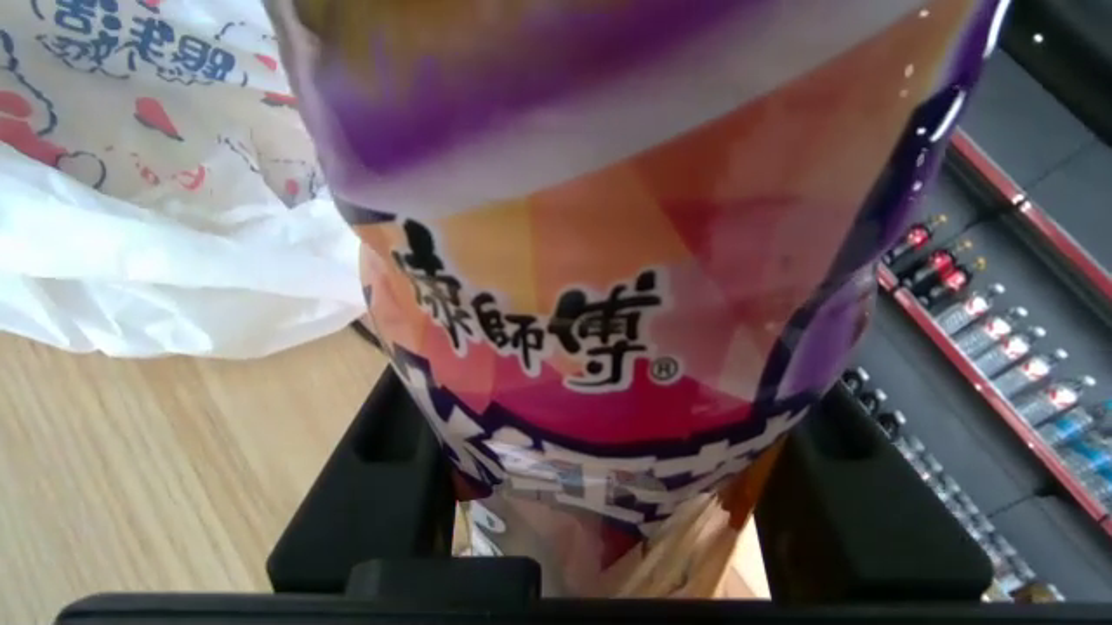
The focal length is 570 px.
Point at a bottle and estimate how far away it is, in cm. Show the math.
Location: (966, 311)
Edges: (942, 327), (1002, 287)
Apparent span = sqrt((1002 - 942)^2 + (327 - 287)^2) = 72 px
True span ≈ 22.0 cm
Depth = focal length * true span / apparent span = 570 * 22.0 / 72 = 174.2 cm
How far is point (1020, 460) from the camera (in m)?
1.731
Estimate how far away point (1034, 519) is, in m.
1.739
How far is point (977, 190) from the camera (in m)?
1.669
